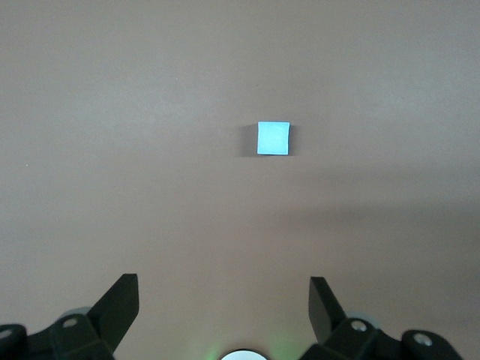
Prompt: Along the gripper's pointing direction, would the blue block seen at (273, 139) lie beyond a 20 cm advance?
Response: Yes

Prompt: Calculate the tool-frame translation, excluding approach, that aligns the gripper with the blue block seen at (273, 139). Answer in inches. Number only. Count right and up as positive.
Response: [2.7, 4.4]

